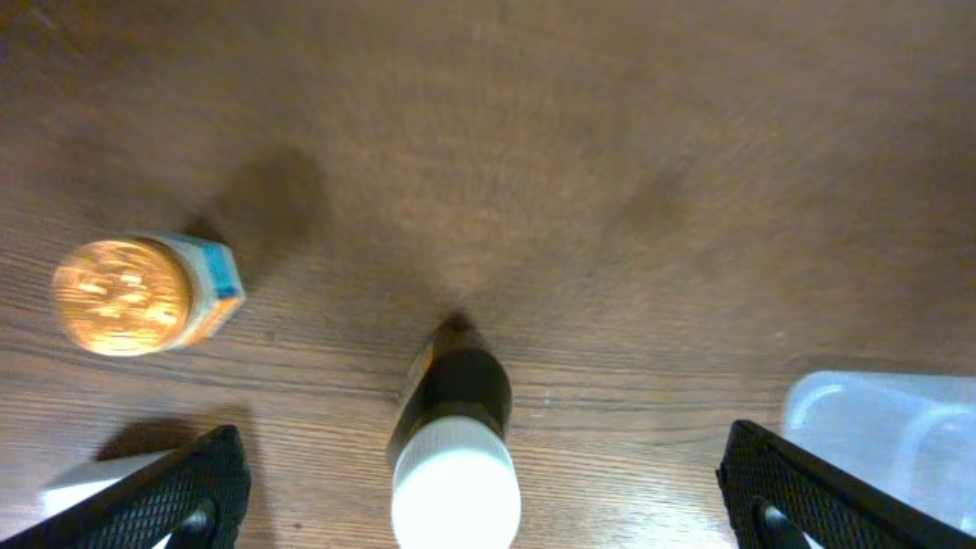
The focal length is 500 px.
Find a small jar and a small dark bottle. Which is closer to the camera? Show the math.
Small jar: pixel (147, 290), depth ≈ 15.9 cm
Small dark bottle: pixel (455, 482), depth ≈ 11.1 cm
Depths: 11.1 < 15.9
Closer to the camera: small dark bottle
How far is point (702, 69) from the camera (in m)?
0.227
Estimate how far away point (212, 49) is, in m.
0.206
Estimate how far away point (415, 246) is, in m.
0.219
